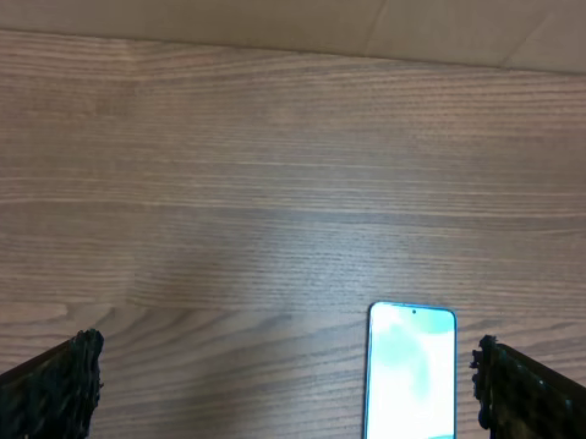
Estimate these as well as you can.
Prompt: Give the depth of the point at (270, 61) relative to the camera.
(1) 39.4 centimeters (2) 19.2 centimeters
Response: (1) 39.4 centimeters

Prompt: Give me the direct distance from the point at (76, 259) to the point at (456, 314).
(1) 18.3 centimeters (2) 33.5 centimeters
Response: (2) 33.5 centimeters

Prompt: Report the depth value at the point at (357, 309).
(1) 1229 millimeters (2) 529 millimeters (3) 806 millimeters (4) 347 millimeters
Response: (4) 347 millimeters

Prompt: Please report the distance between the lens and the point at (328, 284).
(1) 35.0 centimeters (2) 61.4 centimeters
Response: (1) 35.0 centimeters

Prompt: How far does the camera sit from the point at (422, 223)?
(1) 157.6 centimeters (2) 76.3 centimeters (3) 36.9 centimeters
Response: (3) 36.9 centimeters

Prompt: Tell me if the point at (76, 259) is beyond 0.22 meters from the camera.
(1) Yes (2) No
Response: (1) Yes

